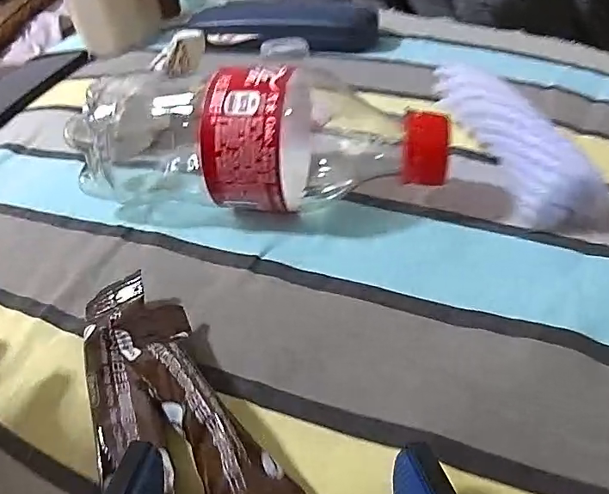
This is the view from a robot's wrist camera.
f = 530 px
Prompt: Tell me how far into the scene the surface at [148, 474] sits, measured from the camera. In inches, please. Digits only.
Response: 3.9

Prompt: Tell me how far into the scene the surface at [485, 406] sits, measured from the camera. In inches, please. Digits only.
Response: 5.7

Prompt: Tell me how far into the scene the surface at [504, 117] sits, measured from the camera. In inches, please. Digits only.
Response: 8.4

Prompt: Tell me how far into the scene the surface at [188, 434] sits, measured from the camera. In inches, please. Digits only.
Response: 5.4

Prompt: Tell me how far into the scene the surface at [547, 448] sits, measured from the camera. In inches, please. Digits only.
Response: 5.2

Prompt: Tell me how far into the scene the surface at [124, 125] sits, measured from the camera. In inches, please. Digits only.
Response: 8.5

